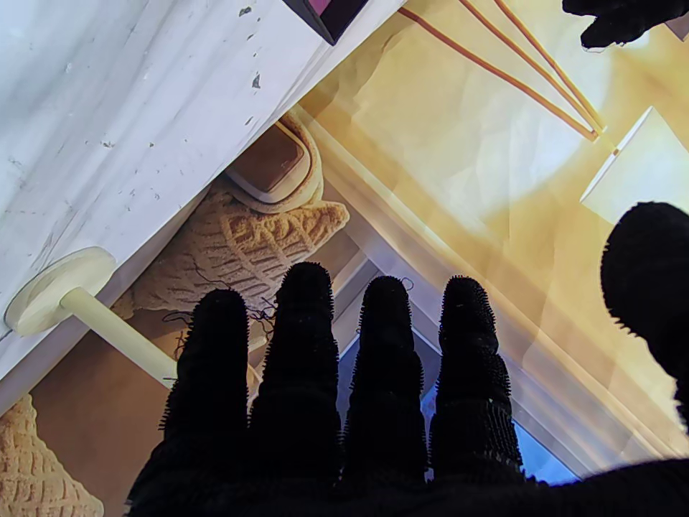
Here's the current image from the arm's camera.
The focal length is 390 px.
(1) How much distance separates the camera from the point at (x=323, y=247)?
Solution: It's 544 millimeters away.
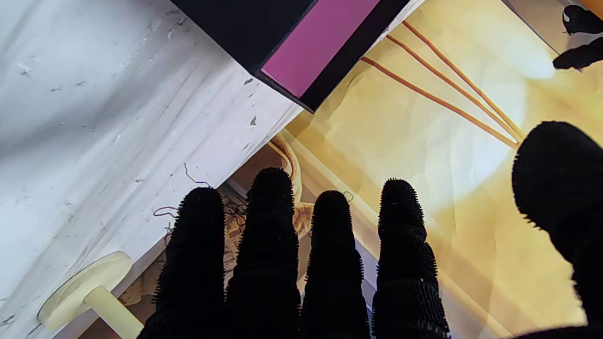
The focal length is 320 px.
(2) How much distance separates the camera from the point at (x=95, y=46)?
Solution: It's 152 millimeters away.
